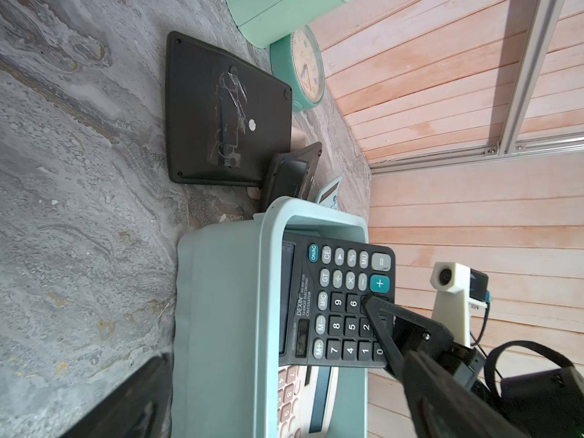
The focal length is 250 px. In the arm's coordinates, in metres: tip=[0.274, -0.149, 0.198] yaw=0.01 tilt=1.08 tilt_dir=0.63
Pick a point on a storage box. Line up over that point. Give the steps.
Storage box: at (222, 321)
Where the gripper would land: (95, 301)
Error right in the picture ≈ 0.053 m
Error up in the picture ≈ -0.014 m
Picture right, in the arm's axes = (cos(yaw), sin(yaw)) = (cos(0.01), sin(0.01)) = (1.000, 0.010)
Picture up, in the arm's axes = (-sin(yaw), cos(yaw)) = (-0.010, 1.000)
Move = error right · picture right + error up · picture up = 0.053 · (1.000, 0.010) + (-0.014) · (-0.010, 1.000) = (0.053, -0.013) m
Target = tip + move = (0.274, -0.149) + (0.053, -0.013) = (0.327, -0.162) m
Distance to move = √(0.053² + (-0.013)²) = 0.055 m
Lined up before the move (within 0.02 m)? 0.055 ≥ 0.02, so no
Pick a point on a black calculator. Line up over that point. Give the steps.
Black calculator: at (341, 303)
Where the gripper would land: (95, 301)
Error right in the picture ≈ 0.140 m
Error up in the picture ≈ -0.010 m
Picture right, in the arm's axes = (cos(yaw), sin(yaw)) = (cos(0.01), sin(0.01)) = (1.000, 0.010)
Picture up, in the arm's axes = (-sin(yaw), cos(yaw)) = (-0.010, 1.000)
Move = error right · picture right + error up · picture up = 0.140 · (1.000, 0.010) + (-0.010) · (-0.010, 1.000) = (0.140, -0.009) m
Target = tip + move = (0.274, -0.149) + (0.140, -0.009) = (0.414, -0.158) m
Distance to move = √(0.140² + (-0.009)²) = 0.140 m
Lined up before the move (within 0.02 m)? 0.140 ≥ 0.02, so no
